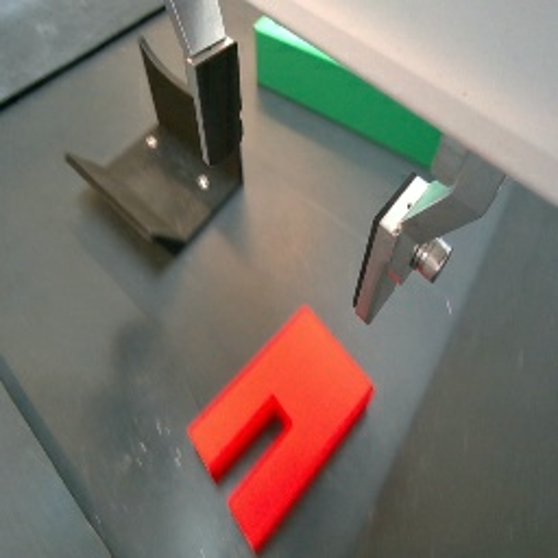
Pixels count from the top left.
Prompt: What depth would a depth sensor at the camera report for the floor at [110, 373]?
1. 39.8 centimetres
2. 24.7 centimetres
3. 64.0 centimetres
Response: 2

Prompt: Find the distance between the fixture at [158, 182] and the camera.
1. 57.1 centimetres
2. 32.8 centimetres
Response: 2

Prompt: I want to know how far point [59, 526] is from the camera.
1. 12.2 centimetres
2. 8.0 centimetres
3. 18.7 centimetres
4. 28.6 centimetres
Response: 3

